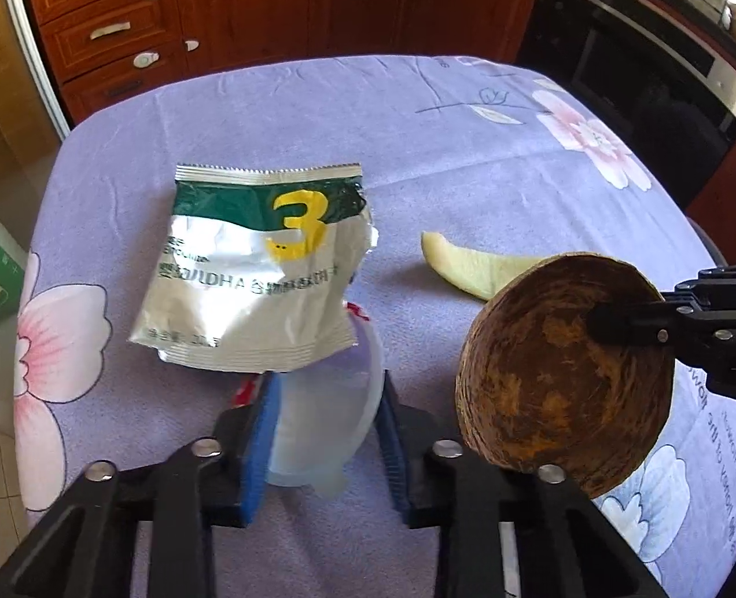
depth at the foil packet at (253, 271): 0.145 metres.
the translucent plastic cup at (325, 410) depth: 0.116 metres.
point (175, 190) camera depth: 0.183 metres.
